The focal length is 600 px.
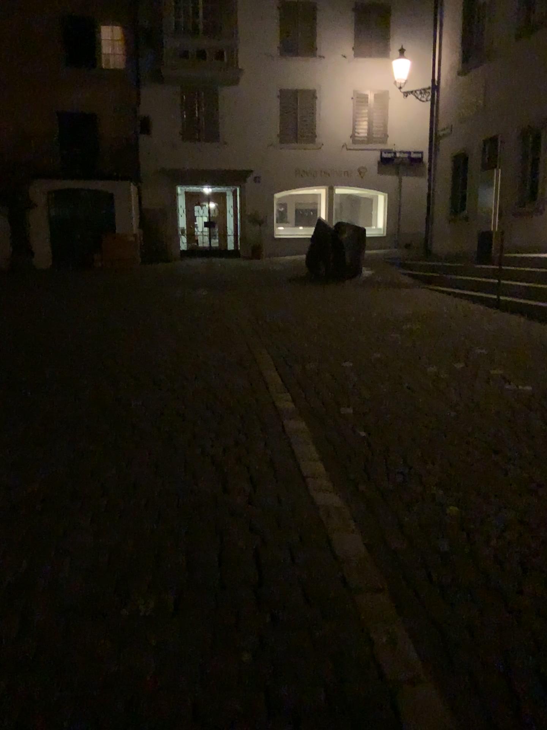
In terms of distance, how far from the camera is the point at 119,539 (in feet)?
8.16

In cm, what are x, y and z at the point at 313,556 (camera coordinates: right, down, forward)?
(16, 79, 241)

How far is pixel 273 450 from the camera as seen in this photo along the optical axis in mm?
3477

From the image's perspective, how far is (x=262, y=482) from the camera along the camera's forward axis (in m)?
3.08

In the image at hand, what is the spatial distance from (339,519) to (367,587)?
482 mm

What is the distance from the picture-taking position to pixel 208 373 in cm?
498

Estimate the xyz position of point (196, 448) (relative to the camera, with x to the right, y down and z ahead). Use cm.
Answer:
(-44, 52, 349)

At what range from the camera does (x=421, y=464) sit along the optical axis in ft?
10.7

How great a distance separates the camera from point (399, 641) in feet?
6.32

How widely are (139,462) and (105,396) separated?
49.1 inches

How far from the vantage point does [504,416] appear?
3.95m

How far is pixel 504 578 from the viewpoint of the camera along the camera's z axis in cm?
227

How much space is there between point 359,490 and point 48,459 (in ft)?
5.45

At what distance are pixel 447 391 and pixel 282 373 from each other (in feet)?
4.34

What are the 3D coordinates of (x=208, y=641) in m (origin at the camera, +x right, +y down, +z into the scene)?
(-0.21, 0.91, 1.93)

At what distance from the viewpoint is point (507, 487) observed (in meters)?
2.97
